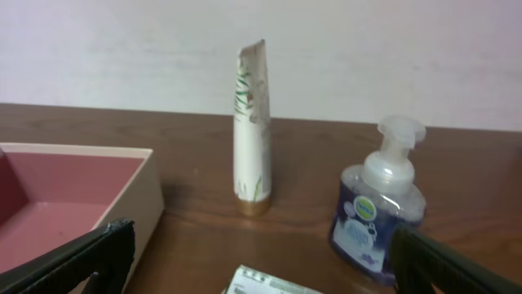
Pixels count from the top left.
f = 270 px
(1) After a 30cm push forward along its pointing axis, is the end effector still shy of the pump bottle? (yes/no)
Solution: No.
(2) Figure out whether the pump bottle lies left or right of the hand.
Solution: Right.
